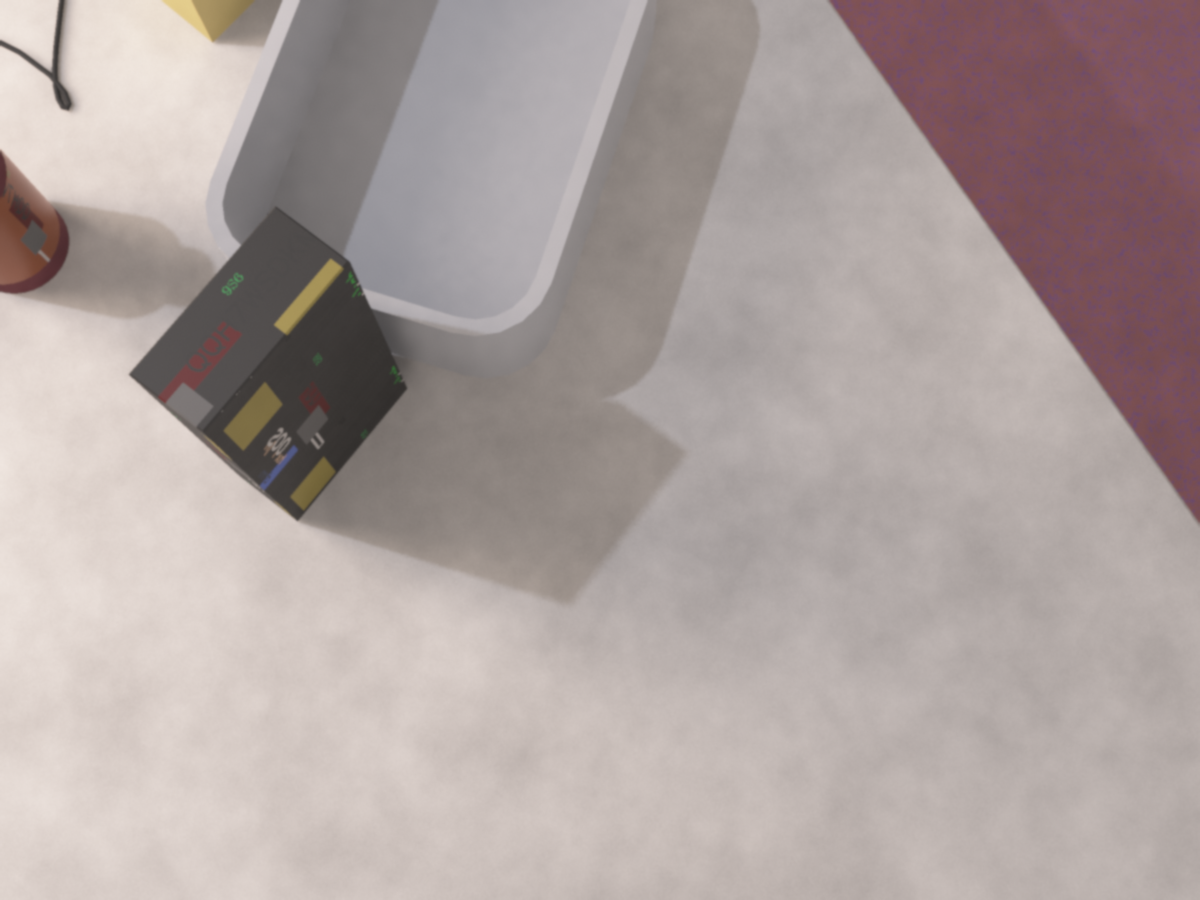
**Question:** Camera-wise, point <1178, 48> or point <15, 224>, which is closer?
**Answer:** point <15, 224>

**Question:** Camera-wise, point <310, 112> or the box at <277, 364>, which is closer?
**Answer:** the box at <277, 364>

**Question:** Camera-wise, point <999, 101> or point <813, 216>, which is closer?
**Answer:** point <813, 216>

**Question:** Give the depth of point <96, 603> relative to the camera.
**Answer:** approximately 735 mm

**Question:** How far off is point <588, 22> from whoever took this picture?
**Answer:** approximately 804 mm

